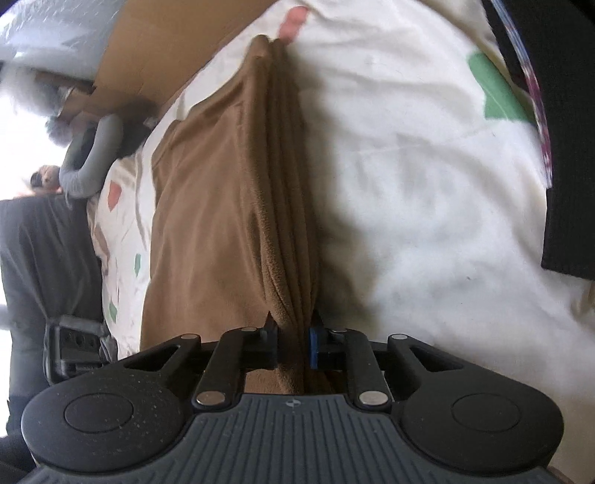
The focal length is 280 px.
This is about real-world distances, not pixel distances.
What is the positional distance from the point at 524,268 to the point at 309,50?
23.0 centimetres

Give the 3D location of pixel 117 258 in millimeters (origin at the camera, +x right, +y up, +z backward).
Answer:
(-427, -11, -564)

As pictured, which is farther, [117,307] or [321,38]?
[117,307]

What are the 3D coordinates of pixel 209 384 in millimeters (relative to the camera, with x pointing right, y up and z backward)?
(-21, -32, -61)

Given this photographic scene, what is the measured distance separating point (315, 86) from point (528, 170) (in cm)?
16.1

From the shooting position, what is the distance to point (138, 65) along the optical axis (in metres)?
0.445

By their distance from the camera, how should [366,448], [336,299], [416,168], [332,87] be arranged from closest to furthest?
1. [366,448]
2. [416,168]
3. [336,299]
4. [332,87]

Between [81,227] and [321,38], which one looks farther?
[81,227]

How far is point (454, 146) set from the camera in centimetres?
11.2

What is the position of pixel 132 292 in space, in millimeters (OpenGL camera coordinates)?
(-315, -74, -464)

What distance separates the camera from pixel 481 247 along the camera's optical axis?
0.100 m

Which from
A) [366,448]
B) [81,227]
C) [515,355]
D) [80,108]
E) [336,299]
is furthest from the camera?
[81,227]

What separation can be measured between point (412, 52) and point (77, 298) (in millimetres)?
958

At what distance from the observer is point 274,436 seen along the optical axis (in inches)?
1.81

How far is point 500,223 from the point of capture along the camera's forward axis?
0.094 m

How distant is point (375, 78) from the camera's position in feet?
0.490

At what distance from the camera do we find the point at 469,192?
0.346 feet

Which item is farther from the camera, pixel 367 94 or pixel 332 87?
pixel 332 87

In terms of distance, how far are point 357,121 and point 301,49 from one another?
11.9 centimetres

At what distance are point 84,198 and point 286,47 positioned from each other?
74.3 cm

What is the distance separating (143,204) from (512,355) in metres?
0.553

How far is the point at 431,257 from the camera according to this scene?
11.7 cm

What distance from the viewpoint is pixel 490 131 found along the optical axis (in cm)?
9.8
